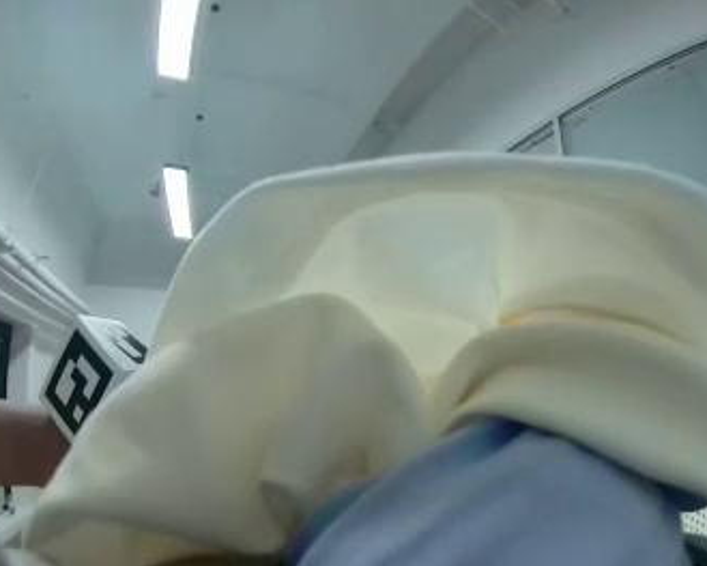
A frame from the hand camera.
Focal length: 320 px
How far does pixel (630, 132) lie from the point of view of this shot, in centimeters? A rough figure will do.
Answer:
It's about 91 centimeters away.
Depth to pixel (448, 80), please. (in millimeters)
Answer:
Somewhere near 2352 millimeters.
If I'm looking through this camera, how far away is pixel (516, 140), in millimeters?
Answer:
1497 millimeters.
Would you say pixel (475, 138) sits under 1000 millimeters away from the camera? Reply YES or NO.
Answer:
NO
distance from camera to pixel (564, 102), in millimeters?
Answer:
1264 millimeters from the camera.
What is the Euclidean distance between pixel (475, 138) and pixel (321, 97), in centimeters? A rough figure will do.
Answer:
Around 139 centimeters.
